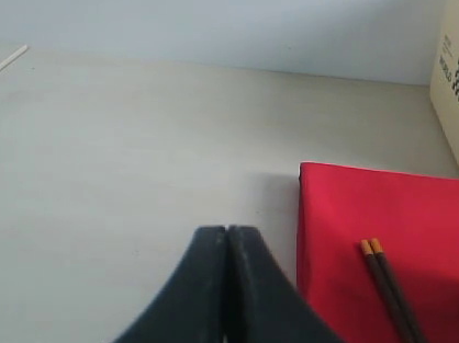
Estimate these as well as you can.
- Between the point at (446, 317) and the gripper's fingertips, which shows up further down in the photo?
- the point at (446, 317)
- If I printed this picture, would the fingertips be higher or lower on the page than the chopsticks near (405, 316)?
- higher
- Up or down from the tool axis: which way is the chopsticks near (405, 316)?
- down
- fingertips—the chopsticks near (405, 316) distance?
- 24.0cm
